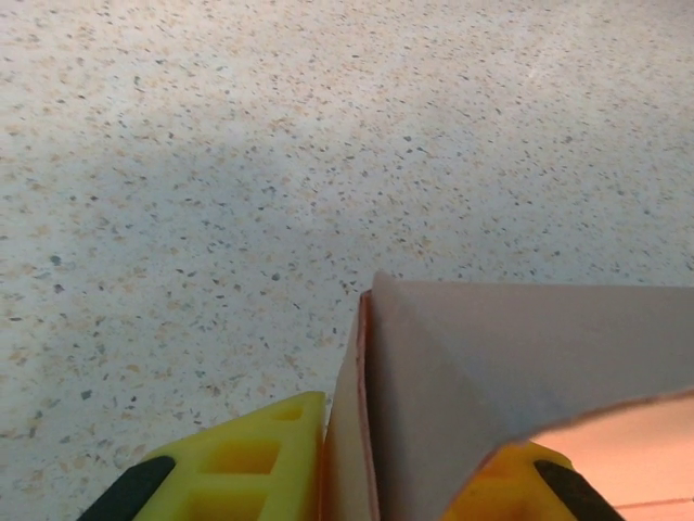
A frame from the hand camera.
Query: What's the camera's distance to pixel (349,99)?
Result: About 23.3 cm.
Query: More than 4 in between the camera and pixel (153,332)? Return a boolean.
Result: True
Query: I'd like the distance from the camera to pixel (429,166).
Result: About 22.0 cm.
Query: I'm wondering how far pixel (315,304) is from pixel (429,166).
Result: About 10.1 cm.
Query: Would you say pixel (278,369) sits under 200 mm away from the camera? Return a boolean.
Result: True
